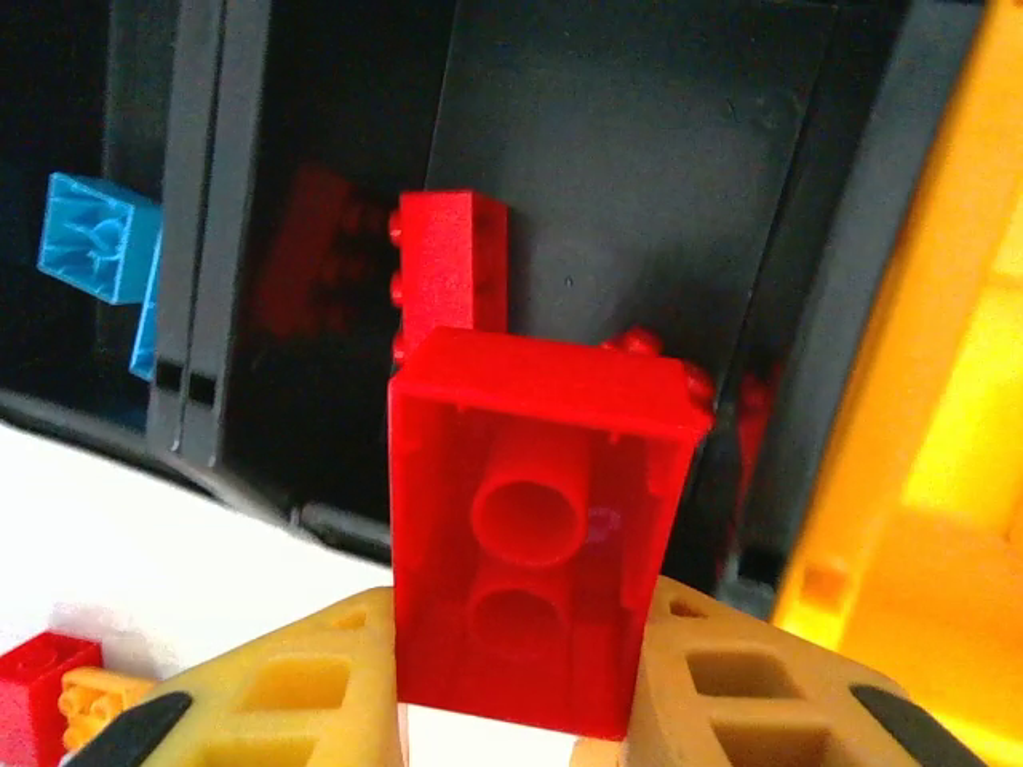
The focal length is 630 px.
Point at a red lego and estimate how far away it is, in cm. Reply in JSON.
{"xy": [541, 454], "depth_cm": 6.6}
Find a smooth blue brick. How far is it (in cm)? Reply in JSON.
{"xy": [101, 227], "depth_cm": 20.3}
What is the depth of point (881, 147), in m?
0.089
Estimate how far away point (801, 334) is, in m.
0.097
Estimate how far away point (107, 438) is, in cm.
18.9
